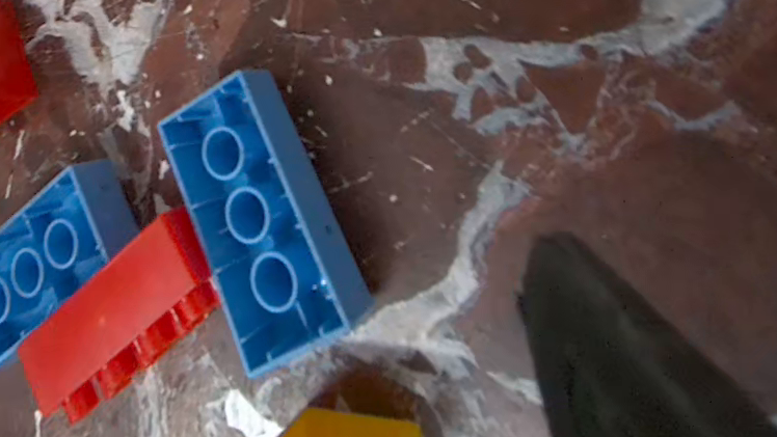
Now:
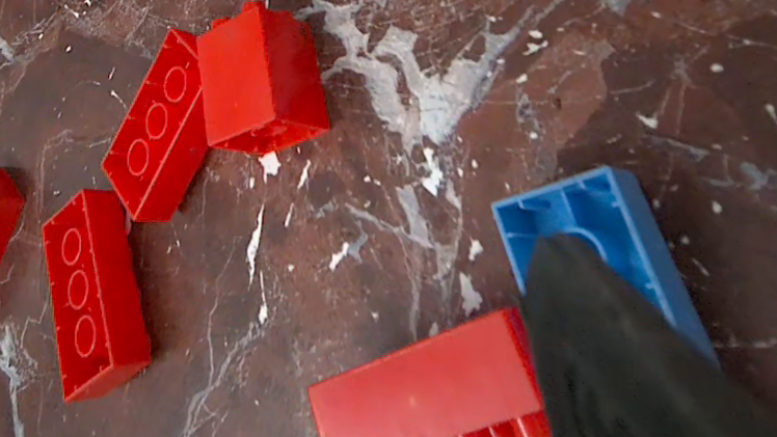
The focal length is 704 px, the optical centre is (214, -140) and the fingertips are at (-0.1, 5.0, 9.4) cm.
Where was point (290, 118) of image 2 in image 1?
out of view
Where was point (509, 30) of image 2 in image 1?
out of view
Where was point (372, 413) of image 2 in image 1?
[73, 344]
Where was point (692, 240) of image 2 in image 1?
[315, 111]
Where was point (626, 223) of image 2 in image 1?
[253, 112]
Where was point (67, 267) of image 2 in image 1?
out of view
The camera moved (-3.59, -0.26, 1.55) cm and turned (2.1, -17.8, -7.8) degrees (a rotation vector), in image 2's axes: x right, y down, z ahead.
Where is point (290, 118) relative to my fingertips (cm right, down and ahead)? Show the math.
Same point in image 1: out of view, so can't triangulate
Depth by eye ≈ 23.5 cm
Right of the camera ≈ 2.5 cm
Down from the camera ≈ 8.1 cm
From the fingertips = (right, down, depth) - fingertips = (2.5, 8.1, 23.5) - (-0.1, 5.0, 9.4) = (2.6, 3.1, 14.1) cm
Would closing now pinch that exact spot? no
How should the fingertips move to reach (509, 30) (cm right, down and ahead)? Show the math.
Same point in image 1: out of view, so can't triangulate
Depth by eye ≈ 21.7 cm
Right of the camera ≈ 9.1 cm
Down from the camera ≈ 4.9 cm
From the fingertips = (right, down, depth) - fingertips = (9.1, 4.9, 21.7) - (-0.1, 5.0, 9.4) = (9.2, -0.1, 12.3) cm
Would closing now pinch that exact spot? no
